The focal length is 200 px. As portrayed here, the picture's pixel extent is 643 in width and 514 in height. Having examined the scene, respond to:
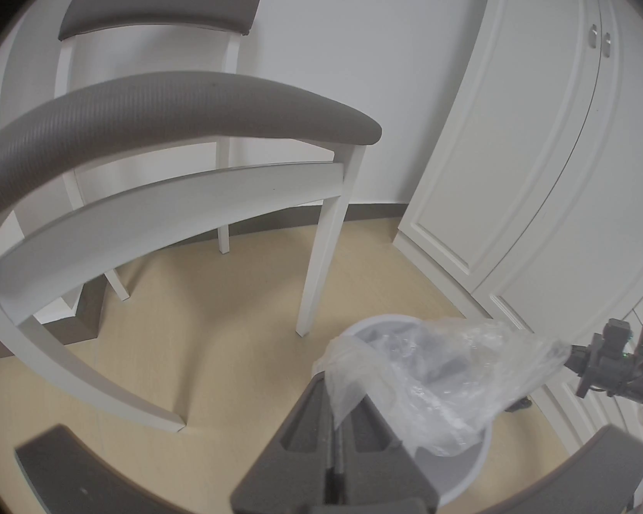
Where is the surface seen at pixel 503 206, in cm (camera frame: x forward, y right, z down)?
(44.6, 52.8, -15.9)

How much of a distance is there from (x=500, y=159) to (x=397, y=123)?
44.0cm

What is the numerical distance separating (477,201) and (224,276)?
2.622 ft

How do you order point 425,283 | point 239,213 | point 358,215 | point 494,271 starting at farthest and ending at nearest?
point 358,215 → point 425,283 → point 494,271 → point 239,213

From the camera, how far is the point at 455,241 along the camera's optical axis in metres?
0.604

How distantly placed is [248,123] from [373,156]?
80.8cm

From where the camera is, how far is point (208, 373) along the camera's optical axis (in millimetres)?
335

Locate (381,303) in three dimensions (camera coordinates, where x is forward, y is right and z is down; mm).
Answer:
(589, 186, 142)

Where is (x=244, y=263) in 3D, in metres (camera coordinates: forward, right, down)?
(0.594, -0.236, 0.019)

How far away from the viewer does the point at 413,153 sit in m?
0.859

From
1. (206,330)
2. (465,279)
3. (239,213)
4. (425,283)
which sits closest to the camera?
(239,213)

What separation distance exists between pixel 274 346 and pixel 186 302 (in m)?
0.255

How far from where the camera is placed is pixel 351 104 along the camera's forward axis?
0.583 metres

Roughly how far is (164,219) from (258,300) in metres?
0.428

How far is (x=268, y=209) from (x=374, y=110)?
2.354 feet

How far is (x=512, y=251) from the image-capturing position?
43.8 cm

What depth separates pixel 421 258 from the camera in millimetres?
753

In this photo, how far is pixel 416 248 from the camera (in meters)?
0.763

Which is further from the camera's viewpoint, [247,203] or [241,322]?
[241,322]

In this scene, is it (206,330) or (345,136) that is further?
(206,330)

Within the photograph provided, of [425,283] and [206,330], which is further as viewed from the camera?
[425,283]

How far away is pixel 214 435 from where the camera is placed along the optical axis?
0.250m

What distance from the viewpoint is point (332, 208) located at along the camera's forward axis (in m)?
0.256
